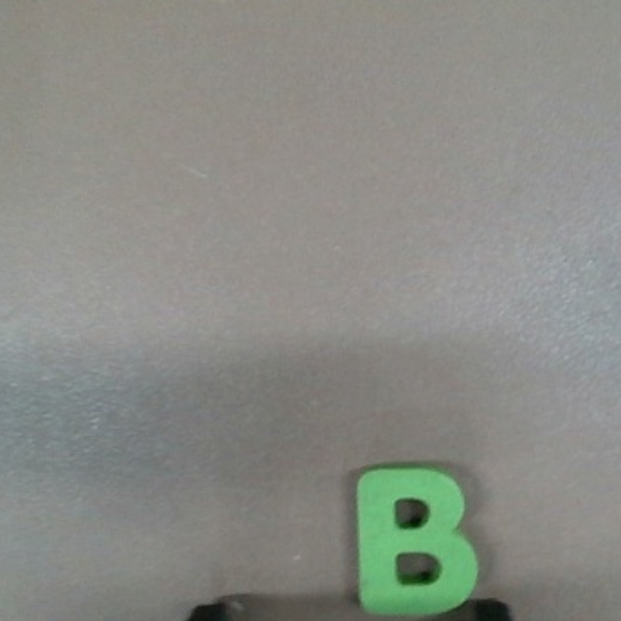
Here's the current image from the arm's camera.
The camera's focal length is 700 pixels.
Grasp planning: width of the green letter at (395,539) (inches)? 0.9 in
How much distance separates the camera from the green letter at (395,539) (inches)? 5.8 in
